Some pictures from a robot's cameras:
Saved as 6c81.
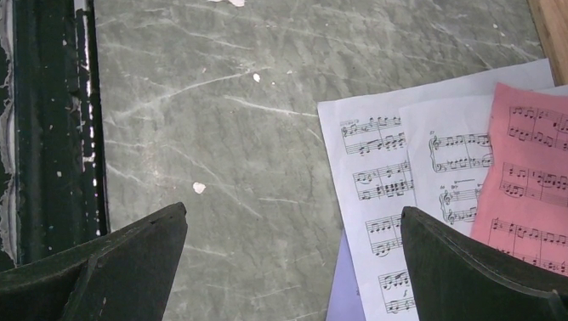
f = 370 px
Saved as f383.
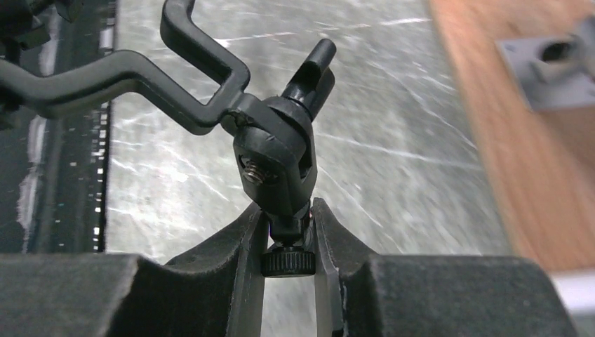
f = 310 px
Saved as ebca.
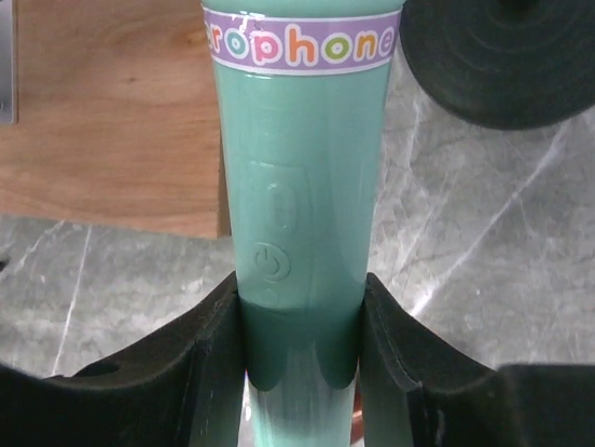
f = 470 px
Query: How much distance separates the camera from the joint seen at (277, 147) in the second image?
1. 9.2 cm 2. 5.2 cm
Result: 1.
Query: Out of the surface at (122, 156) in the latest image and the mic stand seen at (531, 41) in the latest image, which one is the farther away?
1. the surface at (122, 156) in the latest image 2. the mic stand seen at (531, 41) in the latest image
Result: 1.
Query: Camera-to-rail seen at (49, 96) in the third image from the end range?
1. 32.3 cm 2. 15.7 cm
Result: 1.
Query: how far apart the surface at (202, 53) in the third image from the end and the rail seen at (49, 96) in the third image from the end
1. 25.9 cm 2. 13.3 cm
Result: 2.
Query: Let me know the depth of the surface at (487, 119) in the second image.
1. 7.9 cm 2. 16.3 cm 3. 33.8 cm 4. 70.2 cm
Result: 3.
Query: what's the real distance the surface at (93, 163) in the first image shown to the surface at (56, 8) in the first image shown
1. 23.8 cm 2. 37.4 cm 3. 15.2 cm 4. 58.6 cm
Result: 3.
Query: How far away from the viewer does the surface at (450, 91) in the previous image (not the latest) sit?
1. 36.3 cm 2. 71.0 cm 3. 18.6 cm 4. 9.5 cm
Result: 1.
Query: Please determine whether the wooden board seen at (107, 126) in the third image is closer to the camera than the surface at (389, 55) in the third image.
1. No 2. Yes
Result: 1.
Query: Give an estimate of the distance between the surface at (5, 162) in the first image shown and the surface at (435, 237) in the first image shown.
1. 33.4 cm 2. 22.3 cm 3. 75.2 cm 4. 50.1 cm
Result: 1.
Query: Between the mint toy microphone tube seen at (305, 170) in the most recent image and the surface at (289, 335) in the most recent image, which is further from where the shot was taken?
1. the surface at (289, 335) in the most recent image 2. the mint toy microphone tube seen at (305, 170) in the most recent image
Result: 1.
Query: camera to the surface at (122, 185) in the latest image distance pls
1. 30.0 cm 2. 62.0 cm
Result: 1.
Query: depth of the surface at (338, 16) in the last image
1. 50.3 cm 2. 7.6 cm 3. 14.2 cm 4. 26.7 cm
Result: 2.
